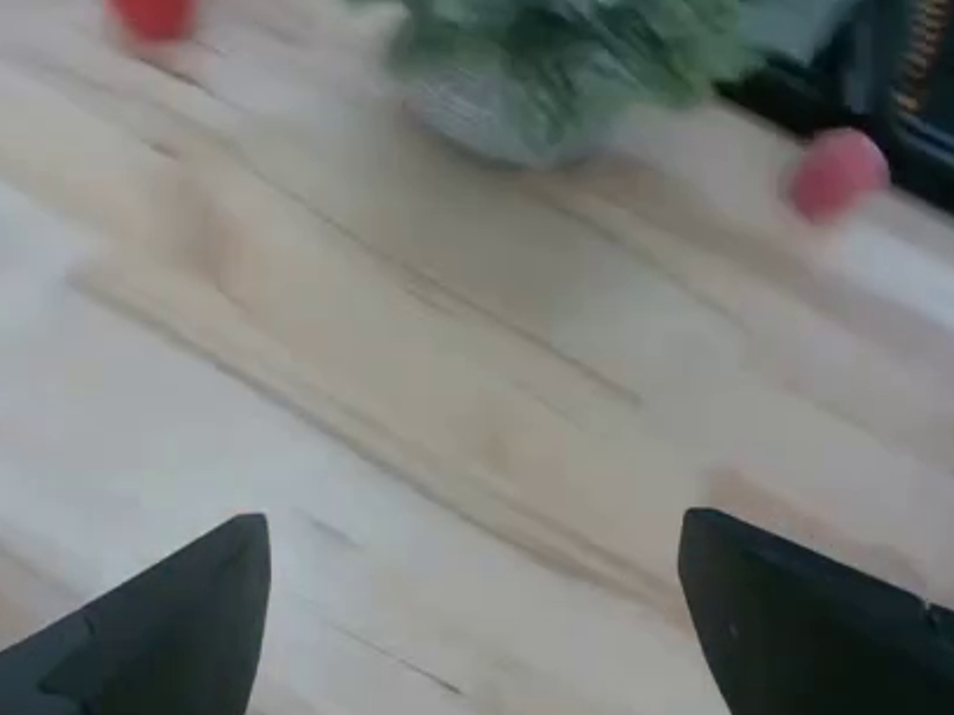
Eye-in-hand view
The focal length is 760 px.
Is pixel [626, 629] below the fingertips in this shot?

Yes

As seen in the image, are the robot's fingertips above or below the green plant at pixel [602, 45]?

Below

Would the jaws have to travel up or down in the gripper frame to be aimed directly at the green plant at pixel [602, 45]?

Up

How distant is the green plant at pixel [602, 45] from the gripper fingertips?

Approximately 156 mm

